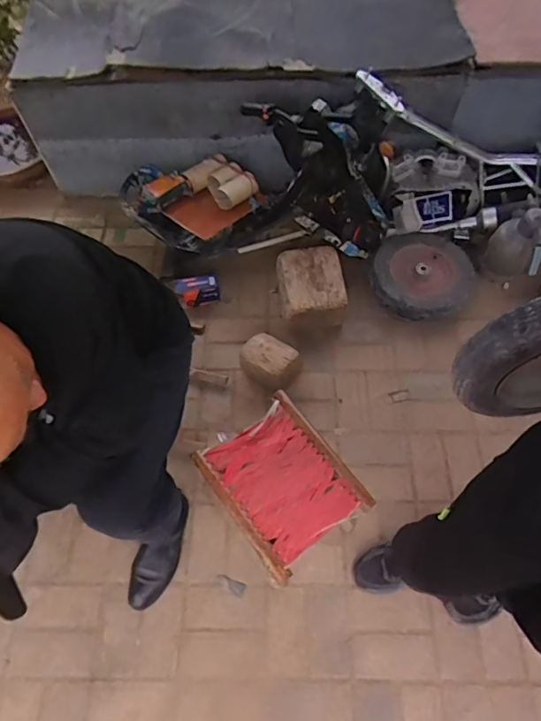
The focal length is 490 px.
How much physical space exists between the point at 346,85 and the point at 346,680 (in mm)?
1479

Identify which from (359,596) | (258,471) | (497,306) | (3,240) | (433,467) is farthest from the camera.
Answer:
(497,306)

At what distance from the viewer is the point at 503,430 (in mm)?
1339

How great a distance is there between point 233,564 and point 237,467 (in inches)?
12.42

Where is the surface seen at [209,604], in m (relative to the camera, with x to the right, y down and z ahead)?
(-0.143, 0.578, 1.170)

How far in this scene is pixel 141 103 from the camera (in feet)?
4.766

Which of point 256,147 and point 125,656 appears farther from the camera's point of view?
point 256,147

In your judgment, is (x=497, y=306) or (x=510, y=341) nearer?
(x=510, y=341)

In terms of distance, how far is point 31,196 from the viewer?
177.7cm

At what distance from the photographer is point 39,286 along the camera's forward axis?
0.615m

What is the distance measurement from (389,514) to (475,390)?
22.21 inches

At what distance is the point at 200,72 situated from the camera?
1343 millimetres

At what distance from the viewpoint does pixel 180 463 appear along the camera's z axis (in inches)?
51.89

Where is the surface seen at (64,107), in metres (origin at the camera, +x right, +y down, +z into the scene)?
(-0.613, -0.752, 1.467)

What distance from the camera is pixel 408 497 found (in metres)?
1.285

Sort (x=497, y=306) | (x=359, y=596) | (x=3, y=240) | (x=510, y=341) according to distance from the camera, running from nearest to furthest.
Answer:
(x=3, y=240), (x=510, y=341), (x=359, y=596), (x=497, y=306)

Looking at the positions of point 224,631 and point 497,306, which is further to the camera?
point 497,306

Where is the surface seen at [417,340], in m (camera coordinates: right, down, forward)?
(0.440, -0.060, 1.479)

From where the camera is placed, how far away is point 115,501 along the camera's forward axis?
0.798 metres

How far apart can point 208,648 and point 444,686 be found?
53.4cm

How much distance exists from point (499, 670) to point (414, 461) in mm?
494

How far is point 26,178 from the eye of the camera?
1.721 metres

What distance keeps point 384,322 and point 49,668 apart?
1219mm
